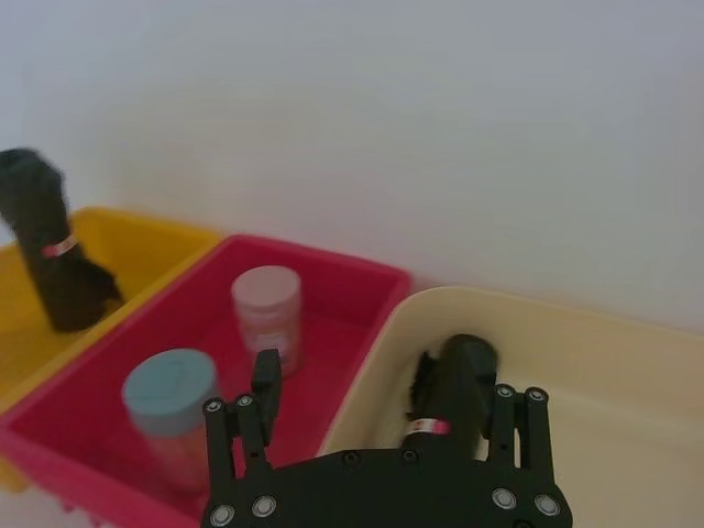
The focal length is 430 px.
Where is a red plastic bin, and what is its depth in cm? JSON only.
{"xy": [69, 435], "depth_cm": 27.3}
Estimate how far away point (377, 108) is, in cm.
31.5
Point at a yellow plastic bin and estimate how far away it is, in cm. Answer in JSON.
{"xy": [147, 250], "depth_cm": 44.4}
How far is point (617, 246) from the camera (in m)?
0.302
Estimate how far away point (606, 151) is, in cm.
27.3
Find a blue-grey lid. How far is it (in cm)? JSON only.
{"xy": [167, 389], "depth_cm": 23.9}
